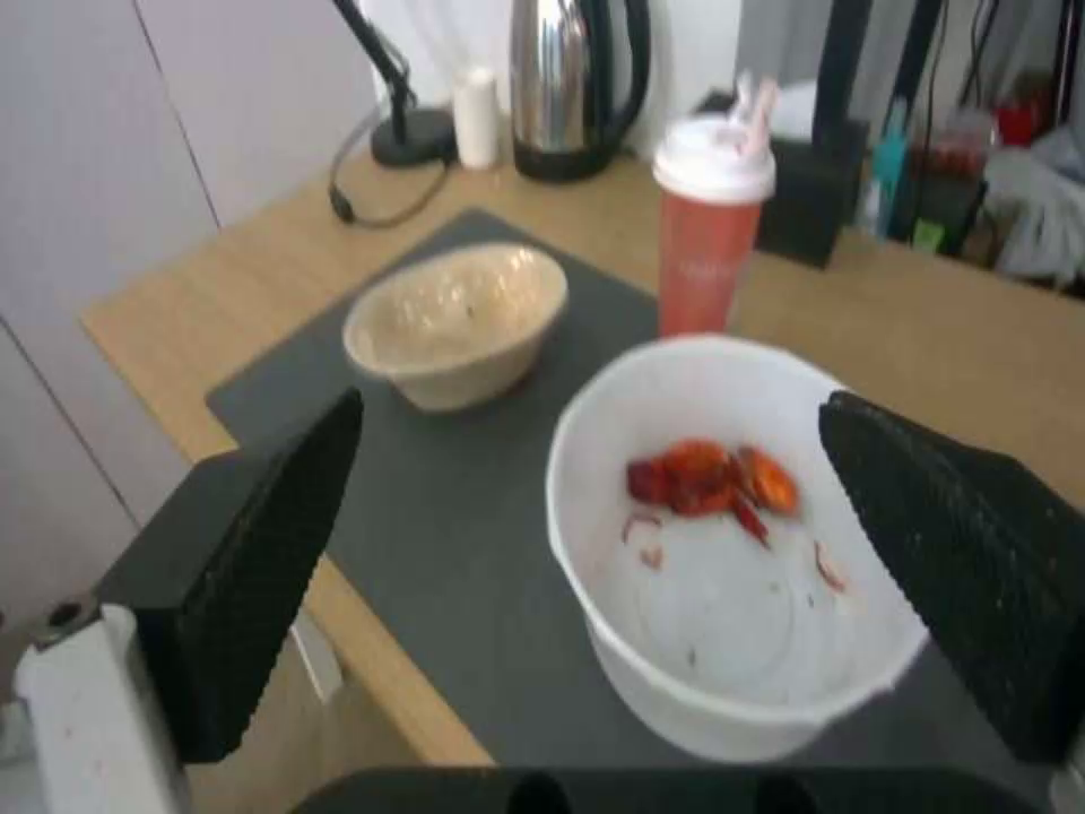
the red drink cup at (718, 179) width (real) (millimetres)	69
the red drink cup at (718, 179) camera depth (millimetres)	381
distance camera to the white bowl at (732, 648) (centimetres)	37.8
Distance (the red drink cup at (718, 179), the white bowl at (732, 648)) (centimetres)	24.3
